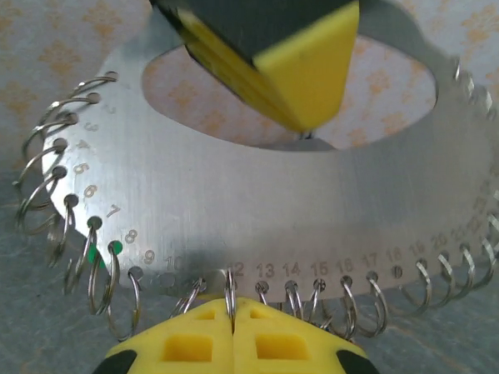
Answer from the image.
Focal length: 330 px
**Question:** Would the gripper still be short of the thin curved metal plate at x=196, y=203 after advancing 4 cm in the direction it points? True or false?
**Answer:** false

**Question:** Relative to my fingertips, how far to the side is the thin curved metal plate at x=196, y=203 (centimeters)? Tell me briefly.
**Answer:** Approximately 1.4 cm to the left.

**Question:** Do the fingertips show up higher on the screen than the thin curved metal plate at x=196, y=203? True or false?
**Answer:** False.

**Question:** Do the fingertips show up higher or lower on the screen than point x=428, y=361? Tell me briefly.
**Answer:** In the picture, the fingertips appear higher than point x=428, y=361.

